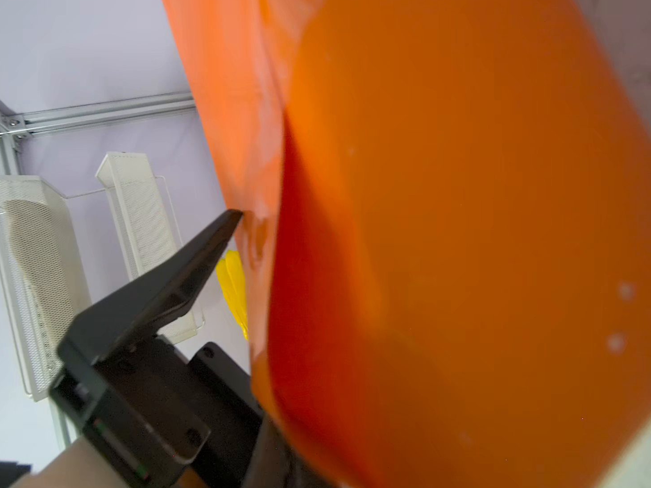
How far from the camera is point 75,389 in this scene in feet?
0.390

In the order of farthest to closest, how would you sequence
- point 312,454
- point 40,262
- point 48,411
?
1. point 48,411
2. point 40,262
3. point 312,454

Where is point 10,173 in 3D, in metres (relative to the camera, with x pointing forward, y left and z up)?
(0.506, 0.614, 0.129)

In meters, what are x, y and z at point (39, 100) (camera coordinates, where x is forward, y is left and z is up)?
(0.510, 0.558, 0.264)

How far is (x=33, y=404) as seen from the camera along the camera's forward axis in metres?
0.500

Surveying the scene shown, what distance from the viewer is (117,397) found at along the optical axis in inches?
4.35

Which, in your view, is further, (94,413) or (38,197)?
(38,197)

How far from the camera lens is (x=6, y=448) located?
18.93 inches

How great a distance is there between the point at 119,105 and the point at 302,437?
759 mm

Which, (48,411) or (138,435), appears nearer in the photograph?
(138,435)

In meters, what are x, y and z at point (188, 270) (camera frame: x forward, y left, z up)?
(0.124, 0.060, -0.011)

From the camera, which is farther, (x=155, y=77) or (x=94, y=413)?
(x=155, y=77)

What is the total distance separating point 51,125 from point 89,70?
15.1 centimetres

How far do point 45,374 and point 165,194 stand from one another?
14.46 inches

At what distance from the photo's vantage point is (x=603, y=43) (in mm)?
80

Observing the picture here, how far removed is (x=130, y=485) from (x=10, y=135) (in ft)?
2.390

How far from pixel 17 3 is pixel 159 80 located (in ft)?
0.821

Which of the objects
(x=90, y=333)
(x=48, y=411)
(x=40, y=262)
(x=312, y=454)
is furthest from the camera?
(x=48, y=411)

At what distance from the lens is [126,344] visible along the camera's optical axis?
121 mm

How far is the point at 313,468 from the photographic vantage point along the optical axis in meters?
0.065

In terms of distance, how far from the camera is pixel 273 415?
79 mm

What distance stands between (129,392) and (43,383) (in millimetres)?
462

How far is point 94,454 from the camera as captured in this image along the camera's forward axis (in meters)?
0.114
